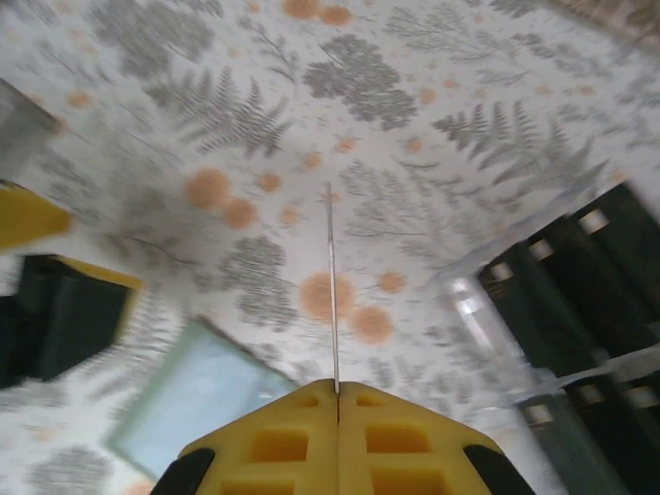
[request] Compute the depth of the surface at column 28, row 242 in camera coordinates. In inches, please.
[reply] 10.8 inches
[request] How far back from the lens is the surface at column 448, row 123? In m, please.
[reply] 0.378 metres
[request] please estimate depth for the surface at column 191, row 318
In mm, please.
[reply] 319 millimetres
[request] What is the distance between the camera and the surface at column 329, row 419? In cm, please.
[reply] 7.2 centimetres
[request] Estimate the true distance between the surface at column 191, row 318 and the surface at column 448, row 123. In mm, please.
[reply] 287 millimetres
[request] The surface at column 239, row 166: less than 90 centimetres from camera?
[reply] yes
